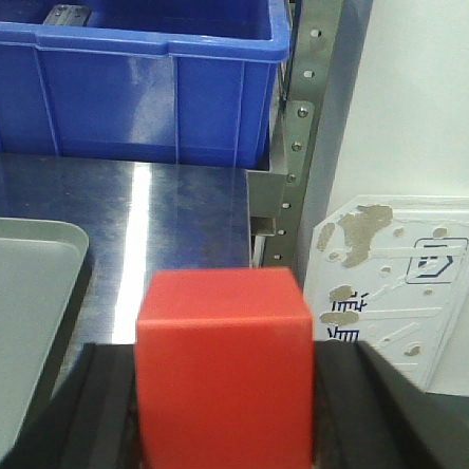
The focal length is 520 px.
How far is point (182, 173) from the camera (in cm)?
56.1
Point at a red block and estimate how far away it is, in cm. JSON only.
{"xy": [225, 348], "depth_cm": 9.4}
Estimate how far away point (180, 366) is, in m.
0.09
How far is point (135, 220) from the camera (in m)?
0.49
